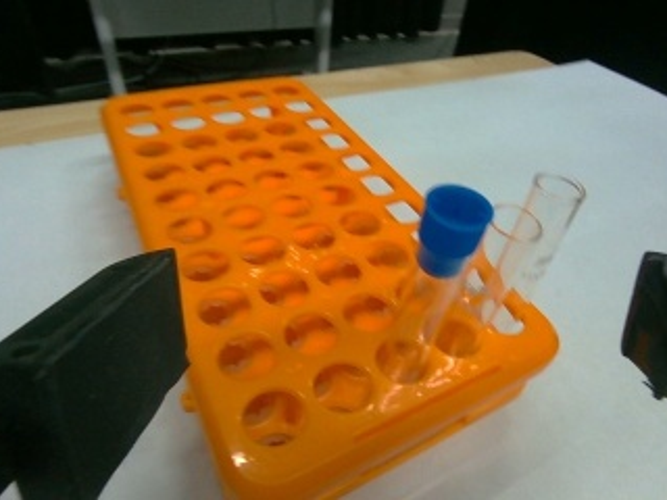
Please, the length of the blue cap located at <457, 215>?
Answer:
0.023 m.
